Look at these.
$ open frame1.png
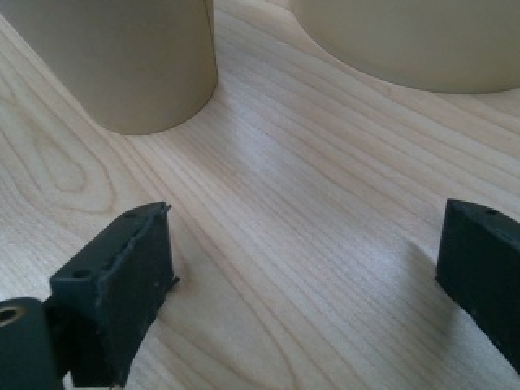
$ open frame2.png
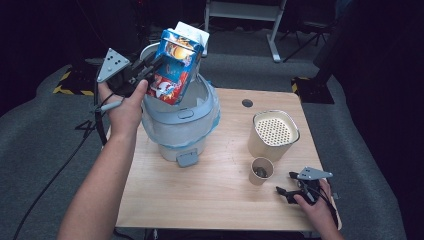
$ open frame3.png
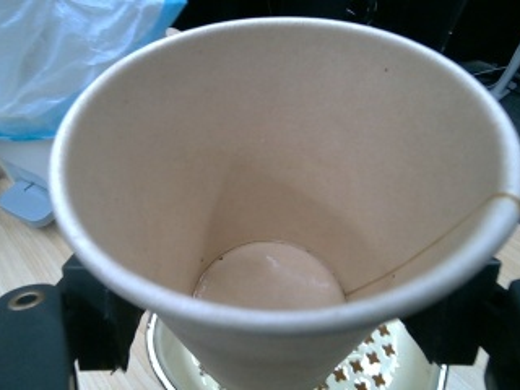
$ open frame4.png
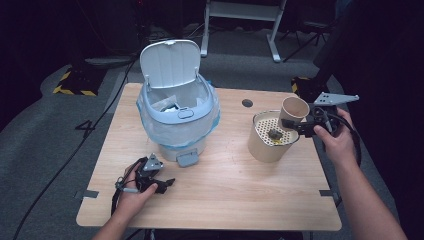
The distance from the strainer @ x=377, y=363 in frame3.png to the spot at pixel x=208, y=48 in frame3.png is 18.4 centimetres.
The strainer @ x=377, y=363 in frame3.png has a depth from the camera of 19.4 centimetres.
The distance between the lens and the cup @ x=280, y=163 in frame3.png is 11.6 centimetres.
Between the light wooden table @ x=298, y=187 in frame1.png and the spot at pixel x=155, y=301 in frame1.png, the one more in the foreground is the spot at pixel x=155, y=301 in frame1.png.
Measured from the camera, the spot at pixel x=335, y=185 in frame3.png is 11.1 centimetres away.
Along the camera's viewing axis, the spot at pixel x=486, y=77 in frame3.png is 174.3 centimetres out.
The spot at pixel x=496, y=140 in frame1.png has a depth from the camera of 12.1 centimetres.
